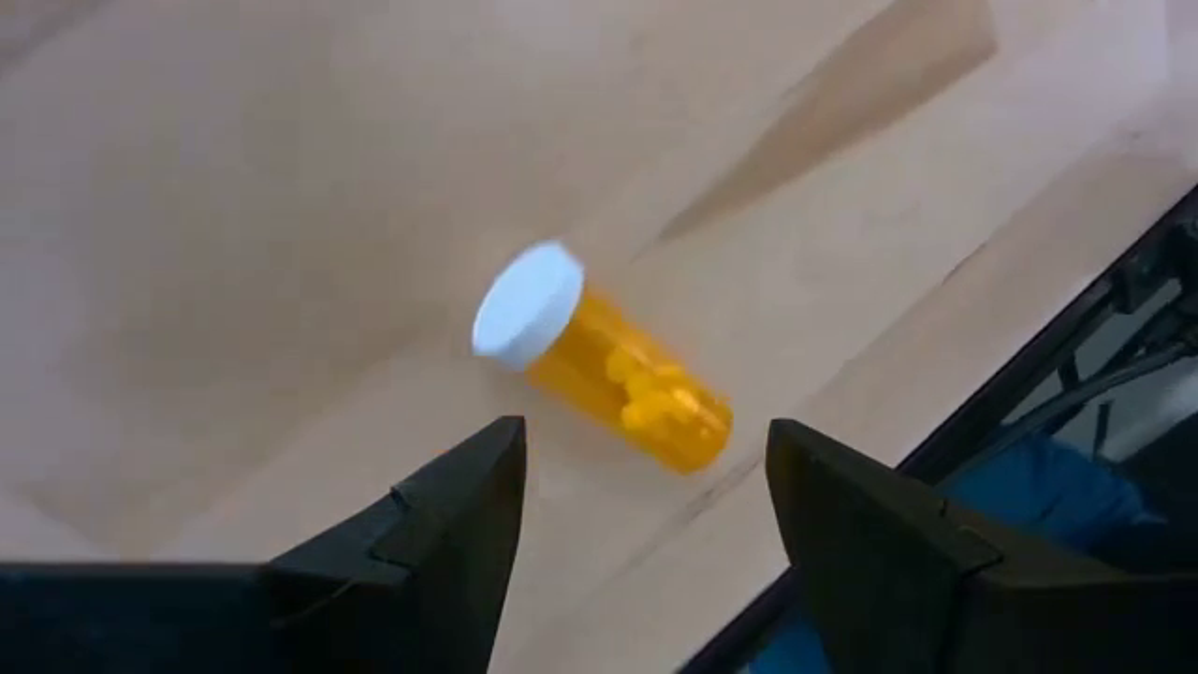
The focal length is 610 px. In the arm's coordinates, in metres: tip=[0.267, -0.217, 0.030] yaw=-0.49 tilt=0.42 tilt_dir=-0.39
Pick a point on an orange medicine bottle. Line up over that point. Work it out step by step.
Orange medicine bottle: pixel (618, 382)
Where the gripper would land: (598, 395)
Gap right in the image ≈ 0.004 m
Gap up in the image ≈ 0.002 m
Image right, in the arm's axes = (cos(yaw), sin(yaw)) = (cos(-0.49), sin(-0.49)) = (0.882, -0.471)
Image up, in the arm's axes = (-sin(yaw), cos(yaw)) = (0.471, 0.882)
Move = gap right * image right + gap up * image up = 0.004 * (0.882, -0.471) + 0.002 * (0.471, 0.882) = (0.004, 0.000) m
Goal = tip + move = (0.267, -0.217) + (0.004, 0.000) = (0.271, -0.217) m
Distance to move = sqrt(0.004^2 + 0.000^2) = 0.004 m
Lined up to begin with (within 0.02 m)? 0.004 < 0.02, so yes
